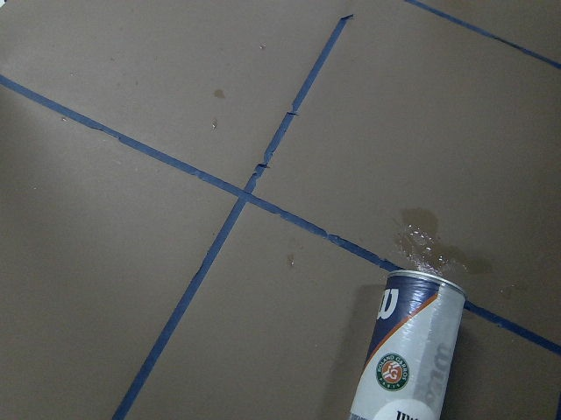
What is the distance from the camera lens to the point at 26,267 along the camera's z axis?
1.349 feet

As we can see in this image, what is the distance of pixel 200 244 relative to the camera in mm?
437

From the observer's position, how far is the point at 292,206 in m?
0.463

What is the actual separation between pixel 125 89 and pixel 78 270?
0.739ft

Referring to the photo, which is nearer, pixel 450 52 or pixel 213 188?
pixel 213 188

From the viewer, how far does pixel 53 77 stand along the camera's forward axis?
1.613 ft

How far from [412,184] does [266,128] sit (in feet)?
0.616

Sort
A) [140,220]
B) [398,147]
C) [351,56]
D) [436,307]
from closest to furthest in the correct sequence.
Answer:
[436,307] < [140,220] < [398,147] < [351,56]

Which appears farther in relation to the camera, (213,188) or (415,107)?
(415,107)

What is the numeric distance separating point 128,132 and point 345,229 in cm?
27.6

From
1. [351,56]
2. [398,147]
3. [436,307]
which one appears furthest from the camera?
[351,56]

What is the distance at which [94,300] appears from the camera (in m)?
0.406

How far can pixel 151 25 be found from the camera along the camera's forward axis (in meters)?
0.535

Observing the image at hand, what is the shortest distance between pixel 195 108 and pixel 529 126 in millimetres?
435

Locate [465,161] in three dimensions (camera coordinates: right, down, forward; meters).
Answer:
(0.229, -0.063, 0.506)

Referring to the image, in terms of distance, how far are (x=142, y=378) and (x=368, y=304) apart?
23.6cm

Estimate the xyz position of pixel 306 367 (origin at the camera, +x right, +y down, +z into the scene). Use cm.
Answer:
(2.5, 15.4, 40.3)

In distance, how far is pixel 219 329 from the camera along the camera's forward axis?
1.339ft

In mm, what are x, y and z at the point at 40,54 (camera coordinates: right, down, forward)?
(-297, -195, 501)

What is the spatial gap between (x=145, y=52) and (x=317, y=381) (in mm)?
440

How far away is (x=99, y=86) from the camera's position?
1.621 ft

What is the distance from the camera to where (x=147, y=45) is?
52.2cm
